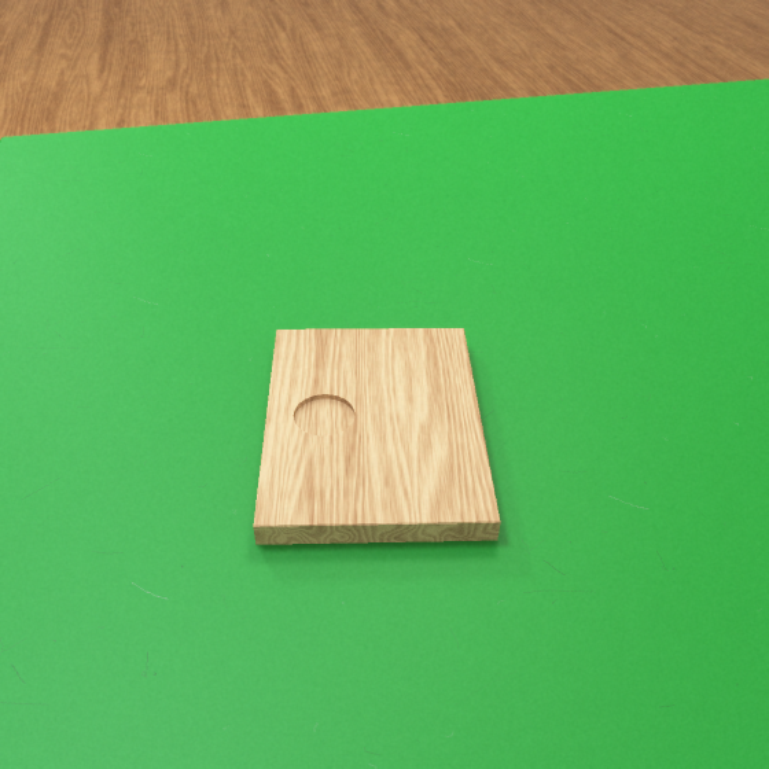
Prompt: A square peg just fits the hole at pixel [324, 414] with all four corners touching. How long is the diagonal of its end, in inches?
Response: 1.2

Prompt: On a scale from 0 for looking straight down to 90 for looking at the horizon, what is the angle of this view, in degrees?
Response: 50

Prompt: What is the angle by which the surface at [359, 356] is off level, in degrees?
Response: 0

